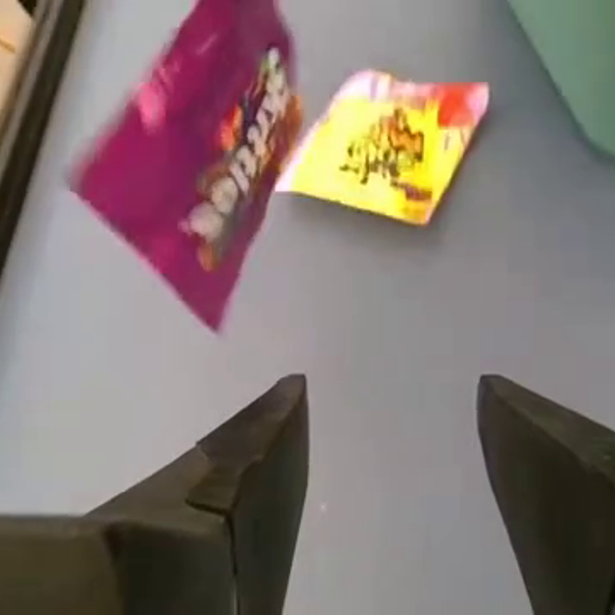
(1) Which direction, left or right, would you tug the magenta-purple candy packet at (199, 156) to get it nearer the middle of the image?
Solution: right
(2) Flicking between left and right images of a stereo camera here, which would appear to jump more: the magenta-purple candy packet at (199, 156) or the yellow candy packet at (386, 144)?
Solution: the magenta-purple candy packet
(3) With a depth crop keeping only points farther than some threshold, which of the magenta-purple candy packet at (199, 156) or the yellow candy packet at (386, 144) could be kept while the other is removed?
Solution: the yellow candy packet
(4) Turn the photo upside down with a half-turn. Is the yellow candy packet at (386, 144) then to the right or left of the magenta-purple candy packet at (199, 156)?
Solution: left
